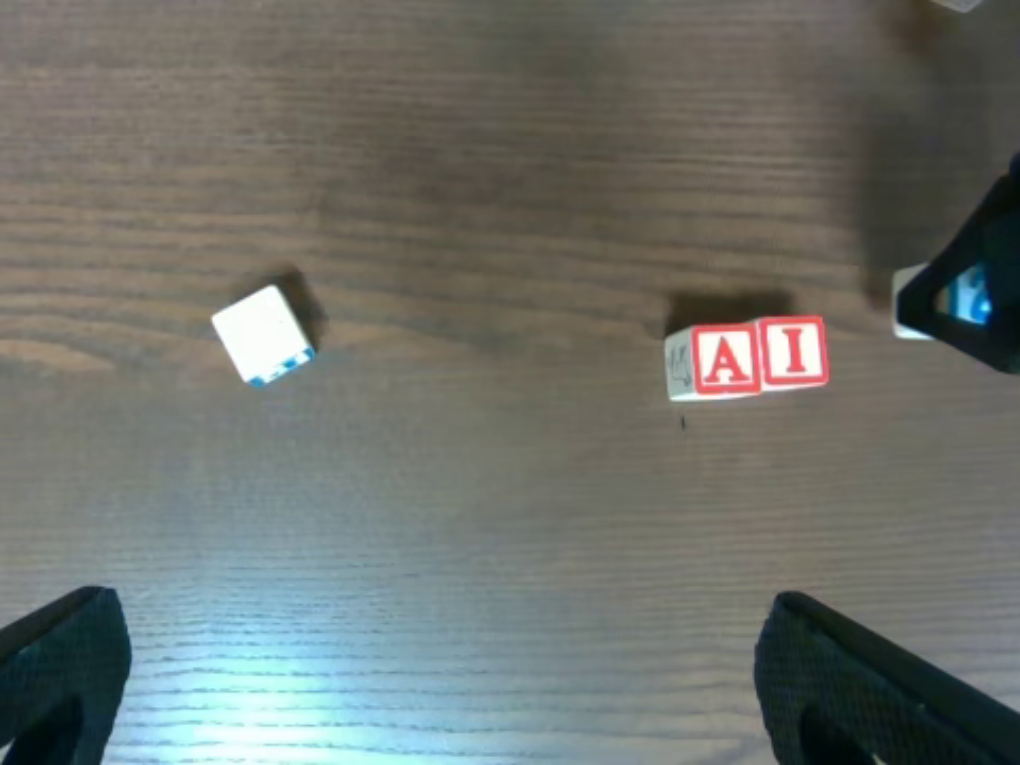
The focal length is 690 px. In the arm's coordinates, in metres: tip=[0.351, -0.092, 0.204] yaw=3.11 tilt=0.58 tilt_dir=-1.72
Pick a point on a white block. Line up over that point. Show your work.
White block: at (793, 336)
Spot straight below the gripper: (394, 517)
Error right in the image ≈ 0.168 m
Error up in the image ≈ 0.079 m
Image right, in the arm's axes = (cos(yaw), sin(yaw)) = (cos(3.11), sin(3.11)) = (-1.000, 0.032)
Image up, in the arm's axes = (-sin(yaw), cos(yaw)) = (-0.032, -1.000)
Move = error right × image right + error up × image up = 0.168 × (-1.000, 0.032) + 0.079 × (-0.032, -1.000) = (-0.171, -0.074) m
New position = tip + move = (0.351, -0.092) + (-0.171, -0.074) = (0.180, -0.166) m
Length of the move = √((-0.171)² + (-0.074)²) = 0.186 m
Lined up before moving (within 0.02 m)? 0.186 ≥ 0.02, so no
